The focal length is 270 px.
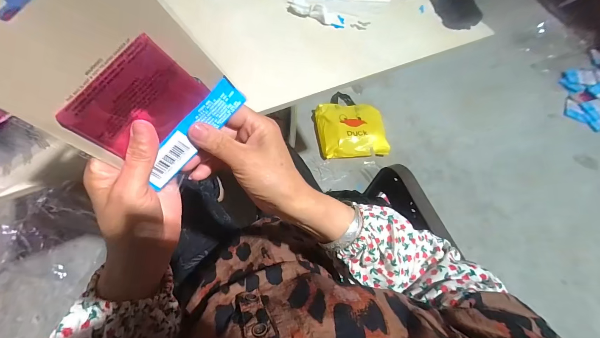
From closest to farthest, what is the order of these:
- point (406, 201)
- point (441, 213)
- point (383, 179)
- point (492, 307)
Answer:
point (492, 307)
point (406, 201)
point (383, 179)
point (441, 213)

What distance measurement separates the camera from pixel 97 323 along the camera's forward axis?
0.212 metres

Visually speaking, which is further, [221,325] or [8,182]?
[8,182]

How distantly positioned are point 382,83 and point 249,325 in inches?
57.91

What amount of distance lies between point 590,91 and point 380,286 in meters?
2.076

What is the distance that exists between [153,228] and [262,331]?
0.127m

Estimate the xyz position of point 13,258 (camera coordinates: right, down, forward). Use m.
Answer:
(-1.120, 0.351, 1.064)

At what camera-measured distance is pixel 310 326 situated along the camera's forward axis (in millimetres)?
225

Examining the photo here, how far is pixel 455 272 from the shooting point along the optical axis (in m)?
0.294

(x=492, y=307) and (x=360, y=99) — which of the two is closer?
(x=492, y=307)

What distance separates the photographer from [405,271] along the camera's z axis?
0.297 metres

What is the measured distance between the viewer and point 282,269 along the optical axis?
1.053 ft

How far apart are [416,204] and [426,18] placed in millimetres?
375

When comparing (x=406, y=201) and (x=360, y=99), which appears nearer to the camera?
(x=406, y=201)

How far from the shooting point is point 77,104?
179 mm

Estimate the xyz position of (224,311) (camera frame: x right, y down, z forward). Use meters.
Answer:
(-0.079, 0.149, 0.286)

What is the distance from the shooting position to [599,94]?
4.976ft

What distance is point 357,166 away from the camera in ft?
4.321

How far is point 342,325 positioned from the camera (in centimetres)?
22.7

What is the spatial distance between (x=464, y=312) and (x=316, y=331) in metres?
0.126

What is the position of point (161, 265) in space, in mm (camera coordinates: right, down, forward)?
(-126, 87, 246)

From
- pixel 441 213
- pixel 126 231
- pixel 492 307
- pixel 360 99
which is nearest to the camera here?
pixel 126 231

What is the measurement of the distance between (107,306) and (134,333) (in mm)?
40
